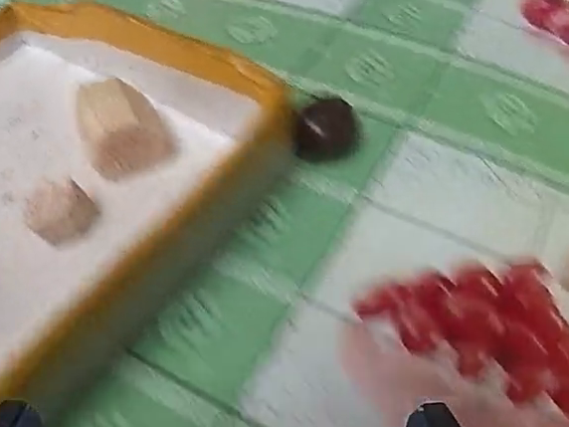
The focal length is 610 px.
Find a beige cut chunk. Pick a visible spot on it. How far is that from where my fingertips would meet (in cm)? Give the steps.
Where the fingertips would meet: pixel (222, 417), depth ≈ 12.9 cm
Beige cut chunk: pixel (59, 210), depth ≈ 22.2 cm
Ahead = object depth − fingertip depth = 22.2 − 12.9 = 9.3 cm
Right of the fingertips ≈ -6.0 cm
Down from the fingertips ≈ -5.1 cm
Straight-line distance = √(ahead² + right² + down²) = √(9.3² + (-6.0)² + (-5.1)²) = 12.2 cm
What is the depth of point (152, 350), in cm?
20.3
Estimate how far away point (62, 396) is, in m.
0.181
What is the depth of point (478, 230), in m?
0.213
